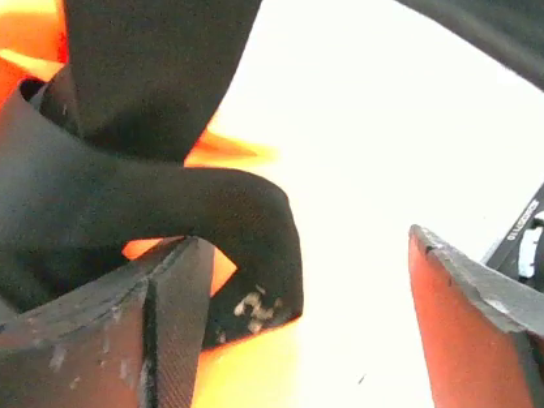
Which one is farther, camera-wise: the surface at (x=401, y=201) or the surface at (x=419, y=267)? Answer: the surface at (x=401, y=201)
Looking at this photo, what's the depth of the surface at (x=442, y=181)? Answer: about 33.0 cm
camera to the surface at (x=72, y=346) distance pls Answer: about 6.8 cm
Please verify whether the lens is less than 75 cm from the surface at (x=384, y=347). Answer yes or no. Answer: yes
How far into the scene is the surface at (x=498, y=385), counting from the camera? Answer: about 7.7 cm
Looking at this photo, what's the depth of the surface at (x=112, y=60)? Answer: about 7.8 cm
